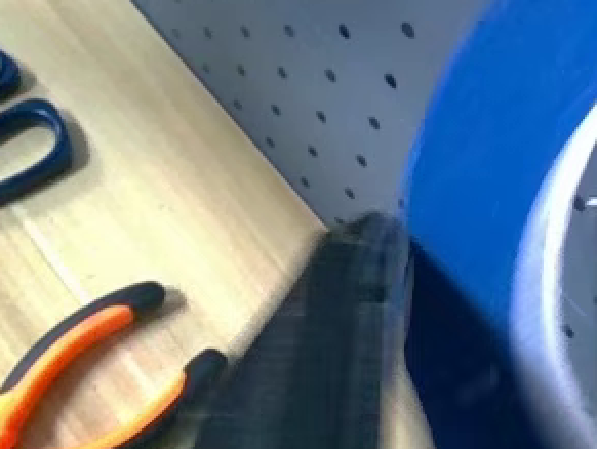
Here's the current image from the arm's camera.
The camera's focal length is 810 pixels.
Using depth, how far is the spot at (452, 411) from the spot at (341, 208)? (Unit: inches) A rough figure will do. Leave out the unit.
=> 9
Can you tell how far the spot at (267, 101) is from the camera? (Unit: inches) A rough figure will do. Leave out the unit.
=> 13
What's the distance from my viewpoint to the spot at (107, 150)? (Unit: inches) A rough figure will do. Leave out the unit.
=> 14
I need to know: is the spot at (341, 208) nearer the camera than the spot at (444, 413) is?
=> No
